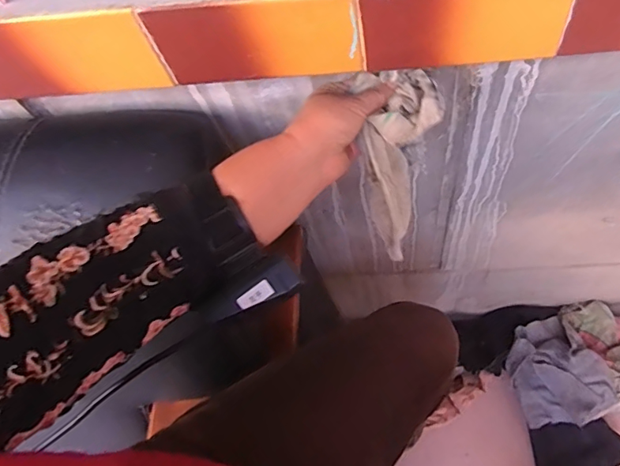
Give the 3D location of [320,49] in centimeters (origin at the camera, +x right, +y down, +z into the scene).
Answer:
(0.9, -13.9, 35.1)

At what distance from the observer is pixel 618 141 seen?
0.539 m

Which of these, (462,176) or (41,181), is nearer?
(41,181)

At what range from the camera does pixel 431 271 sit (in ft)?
3.134

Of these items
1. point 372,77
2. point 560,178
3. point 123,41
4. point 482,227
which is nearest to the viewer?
point 123,41

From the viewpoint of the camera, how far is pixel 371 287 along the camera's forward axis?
0.987 m

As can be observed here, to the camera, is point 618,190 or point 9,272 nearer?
point 9,272

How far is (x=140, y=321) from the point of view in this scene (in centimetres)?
35.1

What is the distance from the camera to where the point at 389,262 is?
3.029 feet

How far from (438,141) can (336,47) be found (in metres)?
0.238

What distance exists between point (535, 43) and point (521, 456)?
101.1 centimetres

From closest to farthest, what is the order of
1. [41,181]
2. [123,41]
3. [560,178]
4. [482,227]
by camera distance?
1. [123,41]
2. [41,181]
3. [560,178]
4. [482,227]

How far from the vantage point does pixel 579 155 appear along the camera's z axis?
565 millimetres

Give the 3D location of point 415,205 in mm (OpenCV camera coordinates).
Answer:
(158, -42, 700)

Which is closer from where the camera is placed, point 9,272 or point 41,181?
point 9,272

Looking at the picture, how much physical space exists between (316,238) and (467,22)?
52.5 centimetres

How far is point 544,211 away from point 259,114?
475 mm

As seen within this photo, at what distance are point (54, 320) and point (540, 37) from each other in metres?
0.376

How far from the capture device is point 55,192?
471 mm

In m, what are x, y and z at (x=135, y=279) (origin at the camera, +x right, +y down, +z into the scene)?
(-0.109, 0.027, 0.338)

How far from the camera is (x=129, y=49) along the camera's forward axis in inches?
14.16

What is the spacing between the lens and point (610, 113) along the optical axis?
19.17 inches

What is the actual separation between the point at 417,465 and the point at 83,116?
0.967 meters
